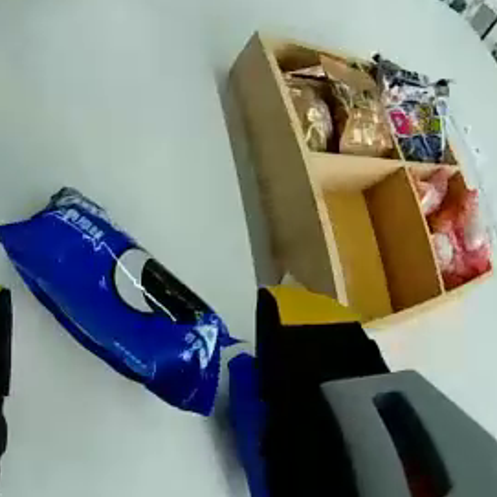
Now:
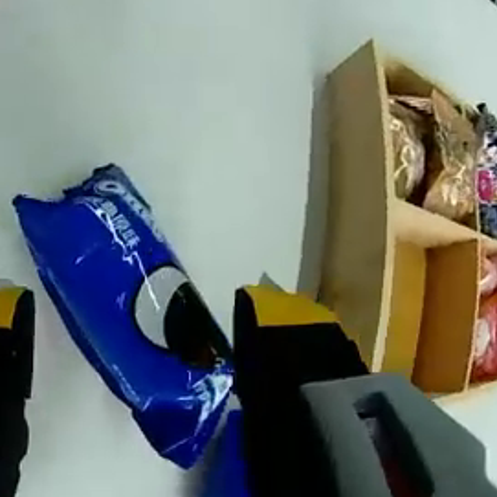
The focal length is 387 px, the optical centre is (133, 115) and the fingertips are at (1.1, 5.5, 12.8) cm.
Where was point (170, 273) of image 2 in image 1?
[134, 253]
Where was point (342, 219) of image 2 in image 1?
[271, 183]
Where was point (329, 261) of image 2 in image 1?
[272, 219]
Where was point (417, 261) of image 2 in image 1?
[355, 203]
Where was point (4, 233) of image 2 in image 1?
out of view
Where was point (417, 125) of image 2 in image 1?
[316, 89]
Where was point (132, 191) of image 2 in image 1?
[87, 200]
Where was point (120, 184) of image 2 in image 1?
[75, 197]
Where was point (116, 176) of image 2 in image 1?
[71, 194]
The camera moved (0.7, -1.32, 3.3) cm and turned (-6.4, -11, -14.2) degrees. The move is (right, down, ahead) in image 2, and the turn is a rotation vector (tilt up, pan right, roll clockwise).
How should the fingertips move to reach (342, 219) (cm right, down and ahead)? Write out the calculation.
Match in image 1: (271, 183)
Lens distortion: too large to triangulate
Depth by eye ≈ 17.4 cm
Right of the camera ≈ 10.8 cm
Down from the camera ≈ 5.3 cm
Offset = (right, down, depth) - fingertips = (10.8, 5.3, 17.4) - (1.1, 5.5, 12.8) = (9.7, -0.2, 4.6) cm
Between the fingers? no
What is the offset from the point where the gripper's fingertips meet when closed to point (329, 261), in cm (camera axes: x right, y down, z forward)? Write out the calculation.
Match in image 1: (272, 219)
Lens distortion: too large to triangulate
Depth by eye ≈ 17.0 cm
Right of the camera ≈ 10.0 cm
Down from the camera ≈ 7.5 cm
Offset = (right, down, depth) - fingertips = (10.0, 7.5, 17.0) - (1.1, 5.5, 12.8) = (8.9, 2.0, 4.2) cm
Between the fingers? no
